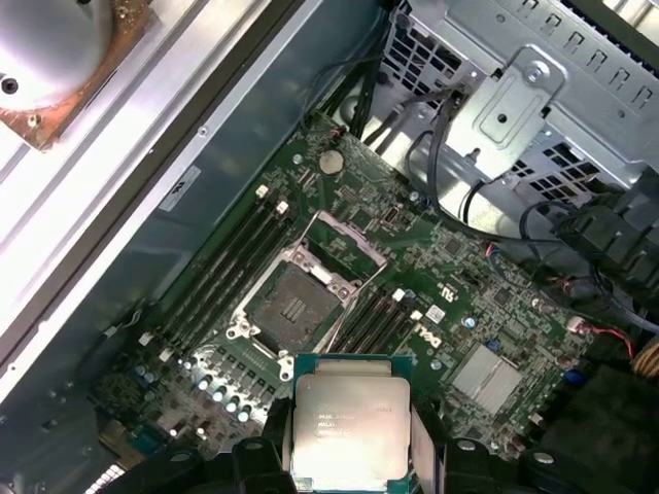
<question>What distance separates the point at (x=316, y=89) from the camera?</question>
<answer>Approx. 318mm</answer>
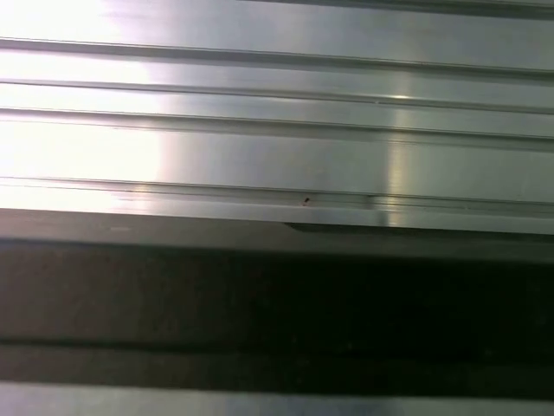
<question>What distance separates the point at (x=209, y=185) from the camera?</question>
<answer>Approx. 208mm</answer>
